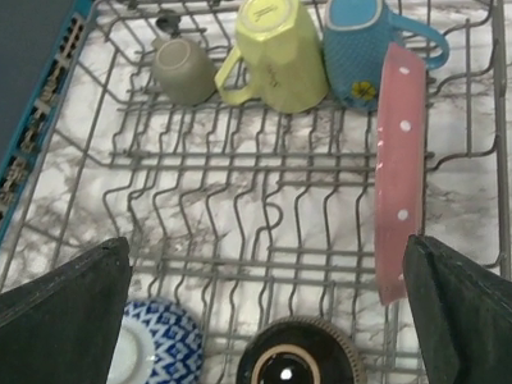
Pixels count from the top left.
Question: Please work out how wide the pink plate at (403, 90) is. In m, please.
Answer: 0.03 m.

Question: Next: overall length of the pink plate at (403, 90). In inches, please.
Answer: 7 in.

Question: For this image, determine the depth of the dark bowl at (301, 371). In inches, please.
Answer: 15 in.

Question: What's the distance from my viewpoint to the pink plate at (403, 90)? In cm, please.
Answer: 31 cm.

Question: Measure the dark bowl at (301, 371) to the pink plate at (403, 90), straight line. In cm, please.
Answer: 22 cm.

